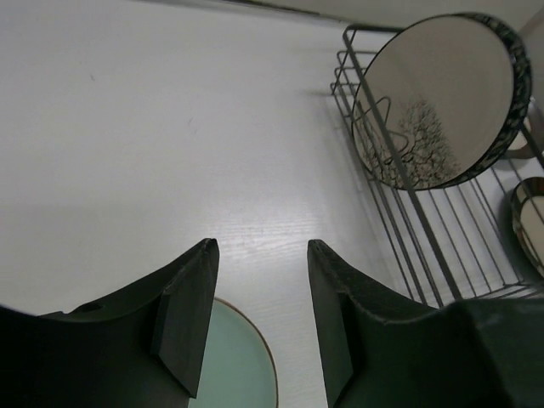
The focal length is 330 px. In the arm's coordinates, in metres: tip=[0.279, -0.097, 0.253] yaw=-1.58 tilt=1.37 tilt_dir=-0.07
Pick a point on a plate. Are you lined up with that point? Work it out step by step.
Plate: pixel (450, 82)
Spot straight below the gripper: (205, 321)
Gap right in the picture ~ 0.241 m
Gap up in the picture ~ 0.248 m
Picture right, in the arm's axes = (cos(yaw), sin(yaw)) = (cos(-1.58), sin(-1.58)) = (-0.009, -1.000)
Picture up, in the arm's axes = (-sin(yaw), cos(yaw)) = (1.000, -0.009)
Move = gap right * picture right + gap up * picture up = 0.241 * (-0.009, -1.000) + 0.248 * (1.000, -0.009) = (0.246, -0.243) m
New position = tip + move = (0.279, -0.097) + (0.246, -0.243) = (0.525, -0.340) m
Distance to move = sqrt(0.246**2 + (-0.243)**2) = 0.346 m
Lined up (within 0.02 m)? 0.346 >= 0.02, so no
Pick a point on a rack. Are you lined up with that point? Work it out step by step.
Rack: pixel (448, 237)
Spot straight below the gripper: (205, 321)
Gap right in the picture ~ 0.347 m
Gap up in the picture ~ 0.131 m
Picture right, in the arm's axes = (cos(yaw), sin(yaw)) = (cos(-1.58), sin(-1.58)) = (-0.009, -1.000)
Picture up, in the arm's axes = (-sin(yaw), cos(yaw)) = (1.000, -0.009)
Move = gap right * picture right + gap up * picture up = 0.347 * (-0.009, -1.000) + 0.131 * (1.000, -0.009) = (0.128, -0.348) m
New position = tip + move = (0.279, -0.097) + (0.128, -0.348) = (0.407, -0.445) m
Distance to move = sqrt(0.128**2 + (-0.348)**2) = 0.371 m
Lined up (within 0.02 m)? 0.371 >= 0.02, so no
